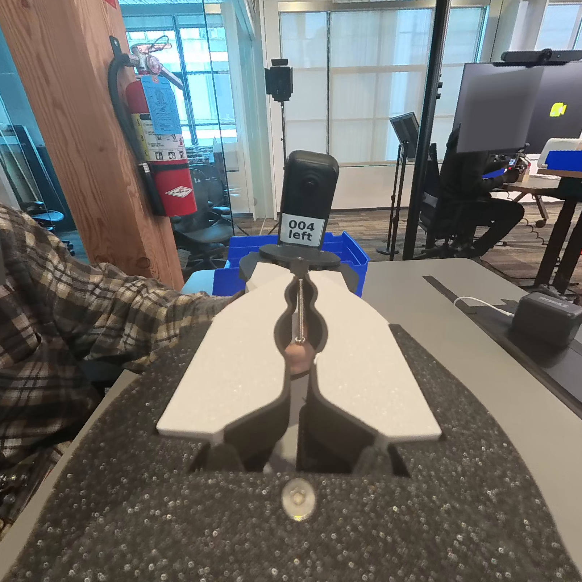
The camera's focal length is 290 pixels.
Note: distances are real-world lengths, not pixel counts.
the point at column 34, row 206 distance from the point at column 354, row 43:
4.7 m
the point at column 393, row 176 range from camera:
5.0 m
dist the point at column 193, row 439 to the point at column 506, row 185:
2.7 m
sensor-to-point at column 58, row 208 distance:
3.6 m
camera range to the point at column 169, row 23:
3.9 m
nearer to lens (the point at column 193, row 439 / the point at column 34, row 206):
the point at column 193, row 439
